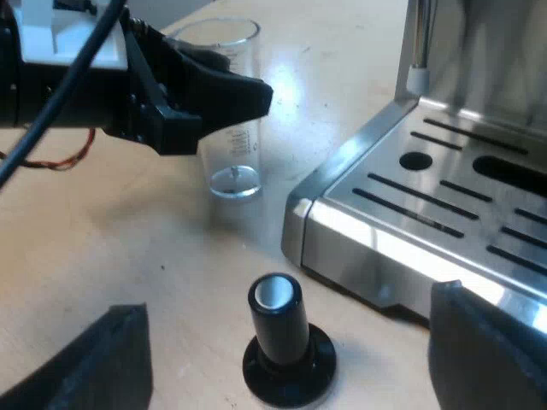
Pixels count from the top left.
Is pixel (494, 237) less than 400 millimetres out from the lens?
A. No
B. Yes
B.
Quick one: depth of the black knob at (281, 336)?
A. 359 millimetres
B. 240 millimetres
B.
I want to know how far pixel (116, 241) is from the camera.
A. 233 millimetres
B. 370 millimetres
B.
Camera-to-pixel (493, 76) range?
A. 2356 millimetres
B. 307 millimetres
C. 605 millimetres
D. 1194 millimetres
B.
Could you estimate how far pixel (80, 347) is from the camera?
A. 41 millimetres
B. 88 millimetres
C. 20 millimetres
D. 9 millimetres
B.
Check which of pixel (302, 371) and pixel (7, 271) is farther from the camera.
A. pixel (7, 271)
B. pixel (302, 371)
A.
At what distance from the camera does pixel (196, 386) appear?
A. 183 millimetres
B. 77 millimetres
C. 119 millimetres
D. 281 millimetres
D.
